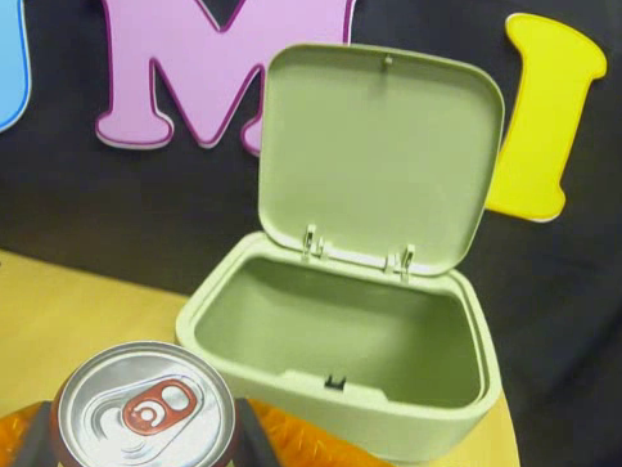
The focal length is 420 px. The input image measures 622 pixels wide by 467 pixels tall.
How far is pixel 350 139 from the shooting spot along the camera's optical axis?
32.9 cm

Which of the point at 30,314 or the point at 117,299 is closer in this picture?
the point at 30,314

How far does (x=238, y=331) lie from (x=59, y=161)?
1.363 ft

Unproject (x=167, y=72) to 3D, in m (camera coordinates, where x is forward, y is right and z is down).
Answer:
(0.451, -0.161, -0.228)

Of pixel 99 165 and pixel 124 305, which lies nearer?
pixel 99 165

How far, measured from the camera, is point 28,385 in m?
0.431

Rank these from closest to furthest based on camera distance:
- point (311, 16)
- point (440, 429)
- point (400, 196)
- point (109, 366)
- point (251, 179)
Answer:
point (109, 366), point (440, 429), point (400, 196), point (311, 16), point (251, 179)

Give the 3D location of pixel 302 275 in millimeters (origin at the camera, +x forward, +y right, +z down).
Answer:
(389, -7, 45)

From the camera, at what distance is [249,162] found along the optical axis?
522 mm

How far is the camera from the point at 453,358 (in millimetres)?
298

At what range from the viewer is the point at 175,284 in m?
0.701

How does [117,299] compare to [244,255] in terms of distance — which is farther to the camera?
[117,299]

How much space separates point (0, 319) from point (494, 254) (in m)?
0.808

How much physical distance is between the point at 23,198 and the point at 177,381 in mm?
671

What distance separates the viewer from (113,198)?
0.577 metres

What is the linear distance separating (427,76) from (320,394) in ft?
0.842

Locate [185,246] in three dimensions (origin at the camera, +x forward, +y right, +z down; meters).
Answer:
(0.631, -0.198, 0.023)

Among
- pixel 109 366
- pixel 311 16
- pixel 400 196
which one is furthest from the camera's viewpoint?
pixel 311 16

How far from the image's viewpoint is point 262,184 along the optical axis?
1.181 feet

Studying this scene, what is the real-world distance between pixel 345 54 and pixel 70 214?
551 millimetres

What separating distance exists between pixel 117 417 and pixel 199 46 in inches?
18.18

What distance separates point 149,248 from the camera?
0.645m

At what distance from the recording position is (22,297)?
23.79 inches
